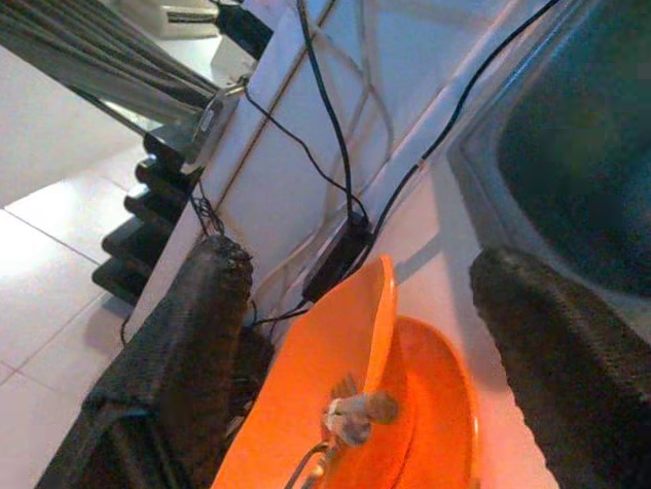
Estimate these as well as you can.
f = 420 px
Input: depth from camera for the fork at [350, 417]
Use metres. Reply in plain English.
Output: The depth is 0.165 m.
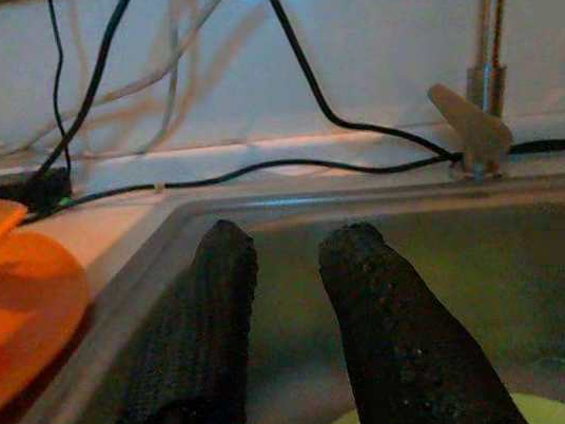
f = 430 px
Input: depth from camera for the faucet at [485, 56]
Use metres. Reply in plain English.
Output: The depth is 0.334 m.
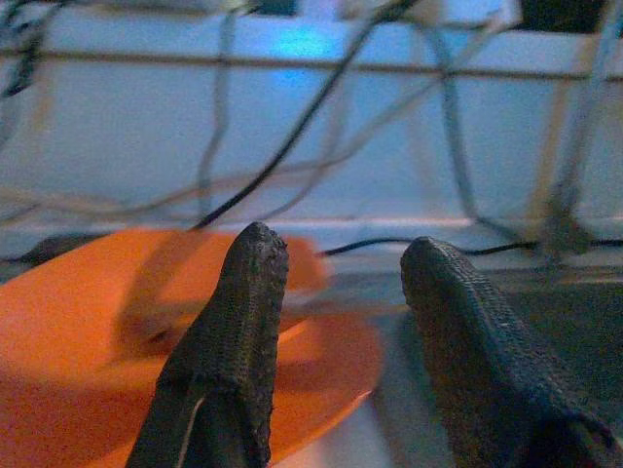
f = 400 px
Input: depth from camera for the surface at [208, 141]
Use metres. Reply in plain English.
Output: The depth is 0.377 m.
